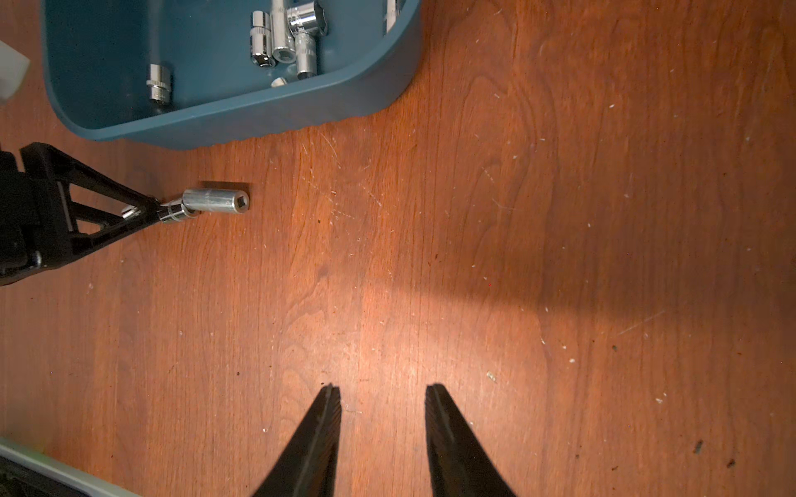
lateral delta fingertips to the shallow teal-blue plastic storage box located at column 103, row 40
Left by 21.0 centimeters
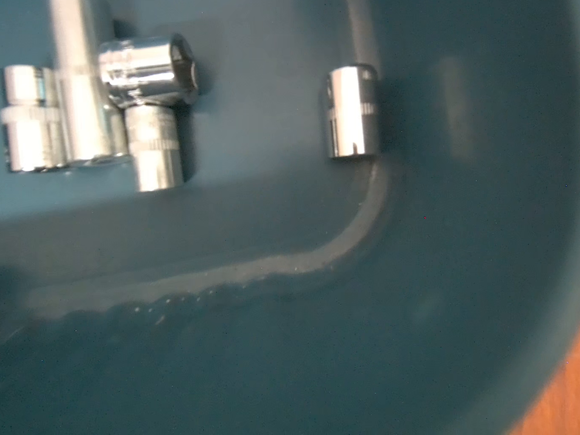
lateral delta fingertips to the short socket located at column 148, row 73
Left by 5.3 centimeters
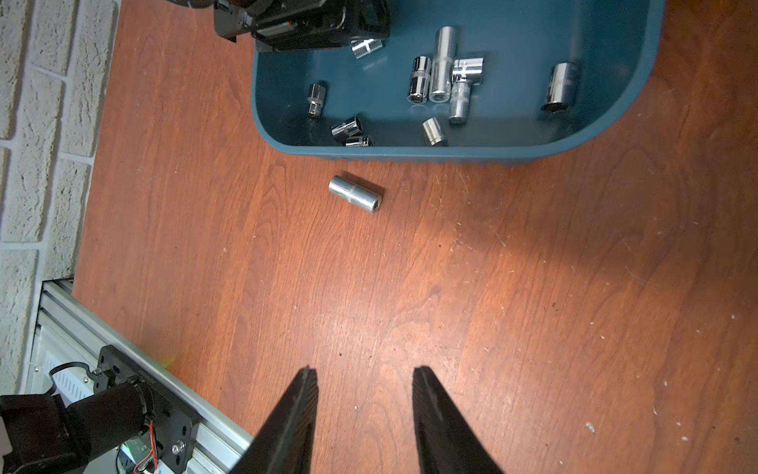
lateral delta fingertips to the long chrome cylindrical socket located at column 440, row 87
Right by 5.2 centimeters
